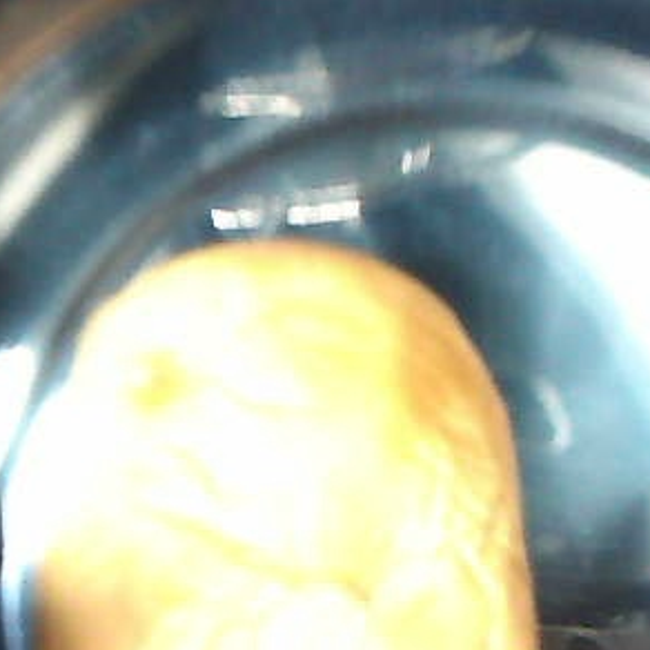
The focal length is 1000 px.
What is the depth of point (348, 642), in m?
0.08
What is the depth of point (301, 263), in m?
0.10
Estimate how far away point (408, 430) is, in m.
0.09
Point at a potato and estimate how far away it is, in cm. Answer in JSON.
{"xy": [288, 624], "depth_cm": 8.4}
